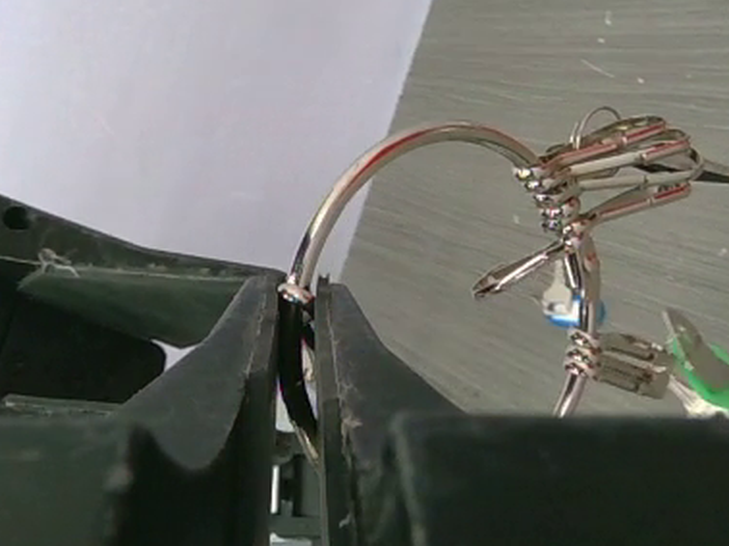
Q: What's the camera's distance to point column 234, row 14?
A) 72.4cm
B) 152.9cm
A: A
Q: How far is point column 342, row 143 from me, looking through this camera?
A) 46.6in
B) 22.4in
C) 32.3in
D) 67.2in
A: C
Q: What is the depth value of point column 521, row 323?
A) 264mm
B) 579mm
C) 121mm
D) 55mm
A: B
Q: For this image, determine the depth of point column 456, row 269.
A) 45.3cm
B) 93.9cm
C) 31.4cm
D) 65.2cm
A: D
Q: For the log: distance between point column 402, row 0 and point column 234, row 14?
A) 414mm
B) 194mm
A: B
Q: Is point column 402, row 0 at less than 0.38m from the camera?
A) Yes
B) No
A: B
